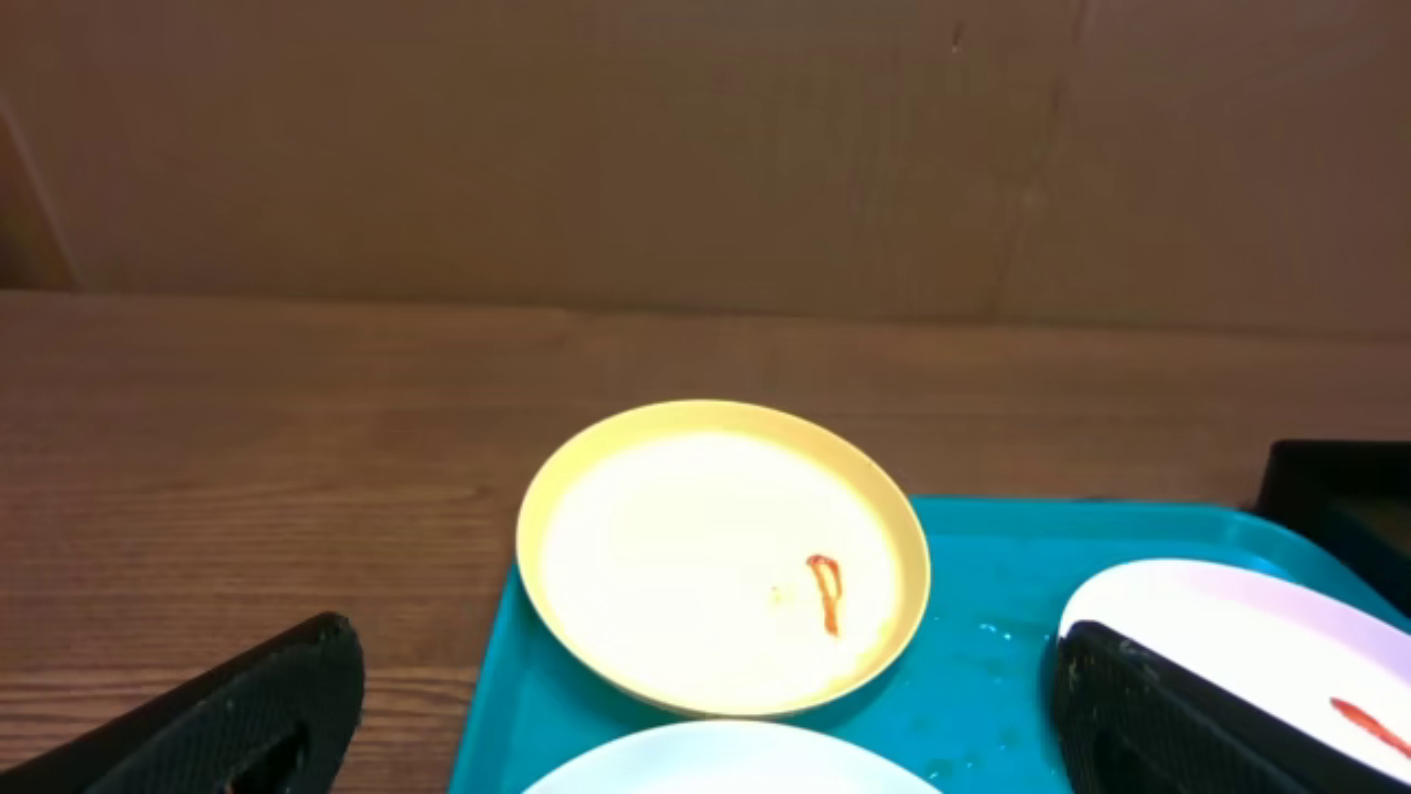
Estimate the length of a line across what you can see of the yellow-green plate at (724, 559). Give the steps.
Actual size ≈ 18.2 cm
Edges: (516, 558), (927, 558)
Apparent size = 927 - 516 = 411 px
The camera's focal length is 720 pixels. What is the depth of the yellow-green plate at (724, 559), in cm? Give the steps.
Distance = focal length * actual size / apparent size = 720 * 18.2 / 411 = 31.9 cm
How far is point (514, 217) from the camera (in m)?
0.569
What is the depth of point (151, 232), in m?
0.566
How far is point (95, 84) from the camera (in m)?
0.509
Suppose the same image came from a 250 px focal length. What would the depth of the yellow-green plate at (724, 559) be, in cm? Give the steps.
Distance = focal length * actual size / apparent size = 250 * 18.2 / 411 = 11.1 cm
